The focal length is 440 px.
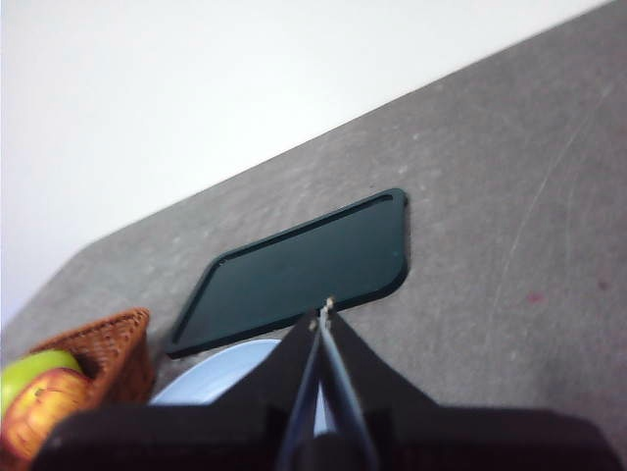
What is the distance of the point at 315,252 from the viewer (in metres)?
0.452

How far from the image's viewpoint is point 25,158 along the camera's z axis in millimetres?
942

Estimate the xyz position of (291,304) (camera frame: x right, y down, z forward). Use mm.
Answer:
(-27, 64, 401)

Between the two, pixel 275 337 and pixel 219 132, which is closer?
pixel 275 337

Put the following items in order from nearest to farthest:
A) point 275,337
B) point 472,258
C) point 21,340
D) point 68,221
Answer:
point 472,258, point 275,337, point 21,340, point 68,221

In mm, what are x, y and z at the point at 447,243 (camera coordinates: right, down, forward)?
(105, 8, 368)

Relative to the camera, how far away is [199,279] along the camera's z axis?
1.778 feet

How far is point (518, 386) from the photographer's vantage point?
0.240 metres

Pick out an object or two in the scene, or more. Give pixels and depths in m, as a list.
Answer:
- tray (299, 266): 0.448 m
- plate (211, 384): 0.348 m

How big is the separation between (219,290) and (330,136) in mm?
383

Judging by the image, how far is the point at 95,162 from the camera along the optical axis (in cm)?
92.3

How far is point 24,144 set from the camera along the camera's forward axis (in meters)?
0.923

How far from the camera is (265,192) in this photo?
709mm

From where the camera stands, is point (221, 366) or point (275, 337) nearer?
point (221, 366)

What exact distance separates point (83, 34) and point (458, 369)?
0.831m

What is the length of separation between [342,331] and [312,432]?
25mm

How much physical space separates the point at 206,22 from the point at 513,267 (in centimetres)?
64.6

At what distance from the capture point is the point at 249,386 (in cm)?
8.6
